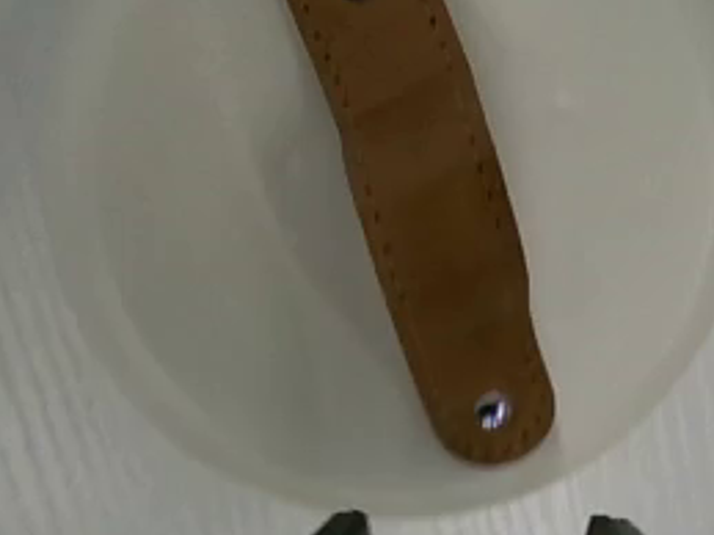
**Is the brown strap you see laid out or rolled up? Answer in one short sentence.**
The strap is laid out lengthwise.

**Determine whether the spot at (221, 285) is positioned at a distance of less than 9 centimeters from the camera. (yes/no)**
No

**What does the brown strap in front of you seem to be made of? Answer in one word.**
Leather

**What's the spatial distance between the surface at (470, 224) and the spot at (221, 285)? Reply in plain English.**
About 5 centimeters.

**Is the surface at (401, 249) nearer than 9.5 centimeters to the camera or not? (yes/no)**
No

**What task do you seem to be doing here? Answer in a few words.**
Picking up or placing a strap

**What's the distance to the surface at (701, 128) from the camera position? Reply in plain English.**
Around 18 centimeters.

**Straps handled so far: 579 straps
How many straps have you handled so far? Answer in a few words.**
579 straps

